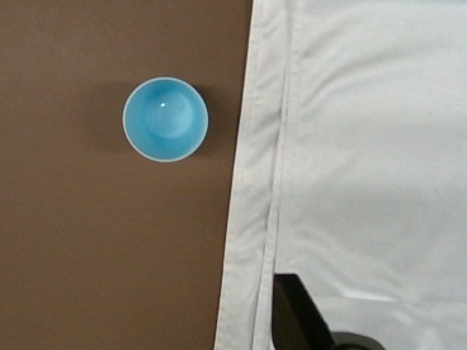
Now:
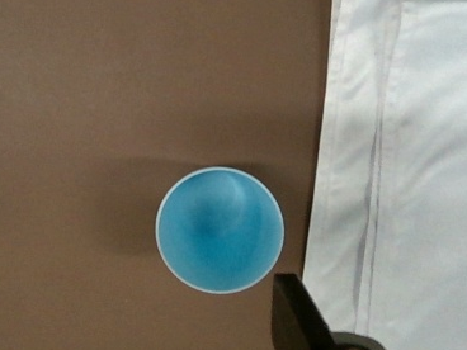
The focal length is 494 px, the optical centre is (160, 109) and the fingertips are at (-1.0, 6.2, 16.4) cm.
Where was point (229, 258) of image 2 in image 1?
[173, 138]
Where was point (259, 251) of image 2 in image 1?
[193, 132]
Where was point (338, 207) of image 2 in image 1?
[258, 116]
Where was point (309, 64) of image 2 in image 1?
[239, 13]
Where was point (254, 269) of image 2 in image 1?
[190, 144]
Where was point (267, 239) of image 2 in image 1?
[197, 123]
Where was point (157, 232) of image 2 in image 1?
[124, 123]
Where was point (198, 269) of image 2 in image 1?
[153, 147]
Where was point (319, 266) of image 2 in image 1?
[245, 157]
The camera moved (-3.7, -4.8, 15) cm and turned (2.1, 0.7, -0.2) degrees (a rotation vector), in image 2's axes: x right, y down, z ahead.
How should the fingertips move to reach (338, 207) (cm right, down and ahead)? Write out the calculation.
Match in image 1: (258, 116)
Lens distortion: small
Without the rotation = (258, 116) rotated by (-2.1, -0.7, 0.2) degrees = (252, 134)
Shift in x = 252 - 338 = -86 px
Pixels from centre = 252 - 160 = 92 px
Depth = (focal length * move right - pixels from centre * move ahead) / shift = (494 * (-3.7) - 92 * 15) / (-86) = (-1827.8 - 1380) / (-86) = -3207.8 / (-86) = 37.3 cm
Right of the camera = (x - centre x) * depth / focal length = (338 - 160) * 37.3 / 494 = 13.4 cm
Down from the camera = (y - centre y) * depth / focal length = (207 - 109) * 37.3 / 494 = 7.4 cm
Offset = (right, down, depth) - fingertips = (13.4, 7.4, 37.3) - (-1.0, 6.2, 16.4) = (14.4, 1.2, 20.9) cm
If I closed now, would that point be between the fingertips? no
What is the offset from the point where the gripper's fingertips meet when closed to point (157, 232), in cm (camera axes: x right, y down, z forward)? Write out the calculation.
Match in image 1: (124, 123)
Lens distortion: small
Without the rotation = (124, 123) rotated by (-2.1, -0.7, 0.2) degrees = (118, 141)
Shift in y = 141 - 232 = -91 px
Pixels from centre = 141 - 109 = 32 px
Depth = (focal length * move down - pixels from centre * move ahead) / shift = (494 * (-4.8) - 32 * 15) / (-91) = (-2371.2 - 480) / (-91) = -2851.2 / (-91) = 31.3 cm
Right of the camera = (x - centre x) * depth / focal length = (157 - 160) * 31.3 / 494 = -0.2 cm
Down from the camera = (y - centre y) * depth / focal length = (232 - 109) * 31.3 / 494 = 7.8 cm
Offset = (right, down, depth) - fingertips = (-0.2, 7.8, 31.3) - (-1.0, 6.2, 16.4) = (0.8, 1.6, 14.9) cm
If I closed now, would that point be between the fingertips? no
